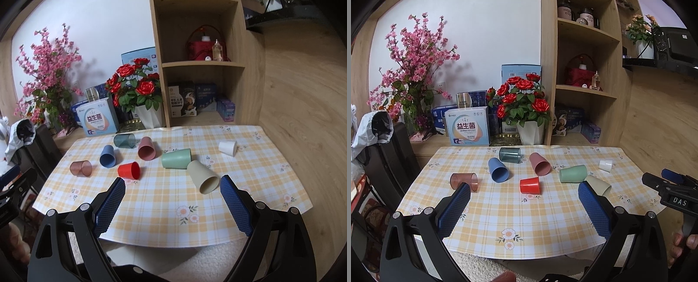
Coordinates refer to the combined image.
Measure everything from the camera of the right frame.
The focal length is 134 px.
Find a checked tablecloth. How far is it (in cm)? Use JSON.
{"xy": [524, 214], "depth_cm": 38.6}
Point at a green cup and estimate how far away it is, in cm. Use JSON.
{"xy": [572, 173], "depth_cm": 48.9}
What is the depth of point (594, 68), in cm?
80.7
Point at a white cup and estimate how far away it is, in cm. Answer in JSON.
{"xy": [605, 165], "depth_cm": 55.5}
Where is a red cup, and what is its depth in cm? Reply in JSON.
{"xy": [530, 185], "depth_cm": 44.1}
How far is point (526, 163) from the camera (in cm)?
63.4
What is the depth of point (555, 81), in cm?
59.4
